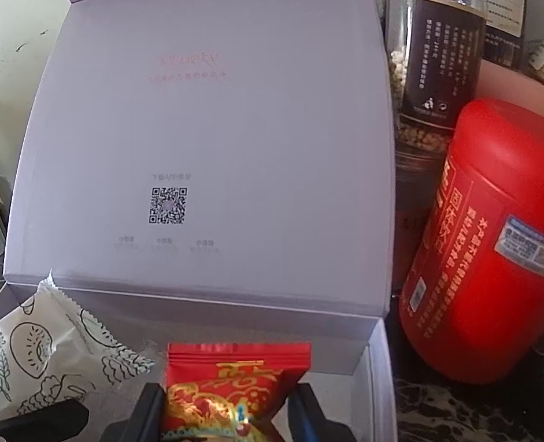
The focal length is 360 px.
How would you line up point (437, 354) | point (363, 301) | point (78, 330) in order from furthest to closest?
point (437, 354)
point (363, 301)
point (78, 330)

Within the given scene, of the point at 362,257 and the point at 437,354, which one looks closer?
the point at 362,257

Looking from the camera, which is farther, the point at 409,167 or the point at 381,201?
the point at 409,167

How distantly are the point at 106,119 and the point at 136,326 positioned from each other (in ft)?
0.403

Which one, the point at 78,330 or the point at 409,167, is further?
the point at 409,167

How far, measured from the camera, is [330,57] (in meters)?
0.186

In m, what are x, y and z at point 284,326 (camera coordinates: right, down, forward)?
(0.007, 0.052, 0.171)

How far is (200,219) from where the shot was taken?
172 mm

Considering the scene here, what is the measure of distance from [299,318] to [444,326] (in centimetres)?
8.6

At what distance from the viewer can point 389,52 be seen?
18.6 cm

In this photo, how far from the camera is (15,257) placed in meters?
0.176

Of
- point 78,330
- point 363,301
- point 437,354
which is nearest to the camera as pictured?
point 78,330

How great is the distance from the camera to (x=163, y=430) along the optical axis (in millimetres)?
87

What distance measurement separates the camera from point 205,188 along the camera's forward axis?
0.572 feet

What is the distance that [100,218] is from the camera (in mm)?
176

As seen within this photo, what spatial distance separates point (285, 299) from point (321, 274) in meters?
0.021

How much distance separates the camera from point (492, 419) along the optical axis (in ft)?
0.552

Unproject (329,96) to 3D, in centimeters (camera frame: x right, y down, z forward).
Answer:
(3.1, -6.7, 18.0)

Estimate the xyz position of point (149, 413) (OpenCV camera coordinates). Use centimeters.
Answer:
(-3.4, 5.3, 8.4)

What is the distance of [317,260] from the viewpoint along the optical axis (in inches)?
6.51

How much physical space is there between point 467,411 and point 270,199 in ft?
0.575

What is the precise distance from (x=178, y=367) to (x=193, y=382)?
1.1cm

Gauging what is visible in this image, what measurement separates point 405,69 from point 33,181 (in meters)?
0.226
